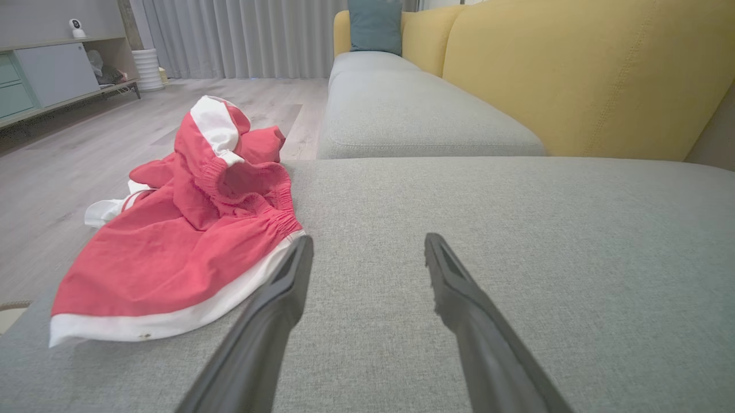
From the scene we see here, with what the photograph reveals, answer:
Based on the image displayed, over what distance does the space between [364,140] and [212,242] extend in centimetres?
47.0

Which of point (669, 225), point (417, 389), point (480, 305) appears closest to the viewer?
point (480, 305)

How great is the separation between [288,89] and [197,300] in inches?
118.05

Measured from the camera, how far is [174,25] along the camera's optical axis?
9.931 ft

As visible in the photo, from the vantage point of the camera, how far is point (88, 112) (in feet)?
6.727

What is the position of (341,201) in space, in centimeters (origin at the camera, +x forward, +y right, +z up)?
(33.2, -3.1, 2.1)

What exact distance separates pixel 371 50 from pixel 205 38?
2.091 metres

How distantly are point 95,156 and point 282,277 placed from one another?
1915mm

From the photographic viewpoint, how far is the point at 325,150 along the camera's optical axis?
66.5 cm

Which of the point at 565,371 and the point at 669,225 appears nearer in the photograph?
the point at 565,371

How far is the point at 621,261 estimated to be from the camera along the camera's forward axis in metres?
0.252

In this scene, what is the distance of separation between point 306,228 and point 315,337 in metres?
0.123

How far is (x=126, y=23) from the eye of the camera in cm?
248.8

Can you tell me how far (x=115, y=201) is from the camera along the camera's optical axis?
332 mm

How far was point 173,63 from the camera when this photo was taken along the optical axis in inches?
127.18

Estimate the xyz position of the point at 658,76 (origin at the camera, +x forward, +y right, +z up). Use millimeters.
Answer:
(524, 580, 284)

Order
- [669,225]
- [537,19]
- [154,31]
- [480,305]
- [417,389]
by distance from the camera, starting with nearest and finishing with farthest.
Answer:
[480,305]
[417,389]
[669,225]
[537,19]
[154,31]

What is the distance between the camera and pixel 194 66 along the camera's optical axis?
3.275m

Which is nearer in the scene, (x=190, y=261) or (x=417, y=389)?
(x=417, y=389)

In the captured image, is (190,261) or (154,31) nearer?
(190,261)

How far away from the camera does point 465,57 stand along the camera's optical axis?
1.223 metres

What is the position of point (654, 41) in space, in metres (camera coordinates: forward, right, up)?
(0.497, 0.549, 0.340)

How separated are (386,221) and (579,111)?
62.6 cm
